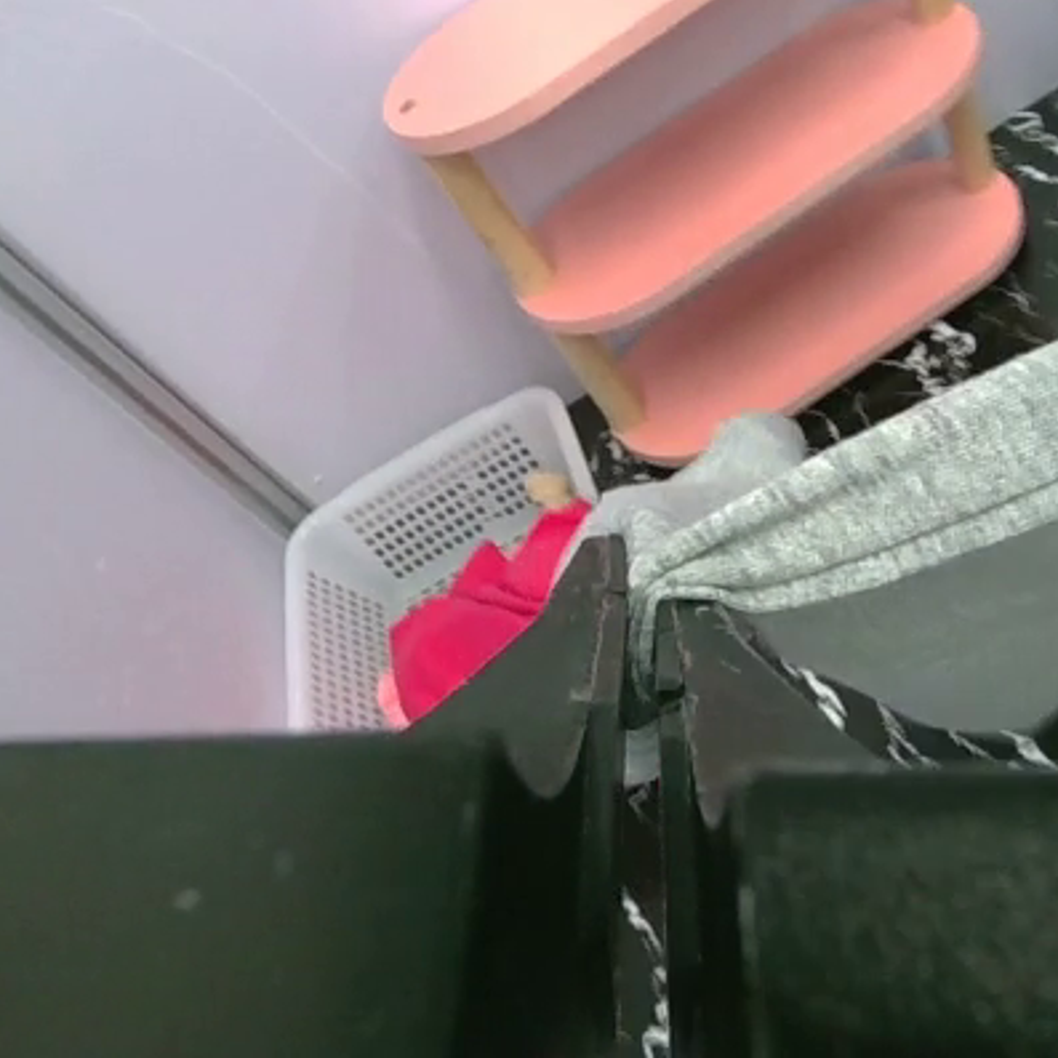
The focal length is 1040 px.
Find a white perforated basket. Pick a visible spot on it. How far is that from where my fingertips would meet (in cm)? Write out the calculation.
Where the fingertips would meet: pixel (646, 563), depth ≈ 14.9 cm
White perforated basket: pixel (385, 544), depth ≈ 86.9 cm
Forward = object depth - fingertip depth = 86.9 - 14.9 = 72.0 cm
Right of the fingertips ≈ -22.8 cm
Down from the fingertips ≈ 7.8 cm
Total distance = √(forward² + right² + down²) = √(72.0² + (-22.8)² + 7.8²) = 75.9 cm
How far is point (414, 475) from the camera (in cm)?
85.2
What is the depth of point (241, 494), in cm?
85.8
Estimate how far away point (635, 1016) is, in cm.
10.9
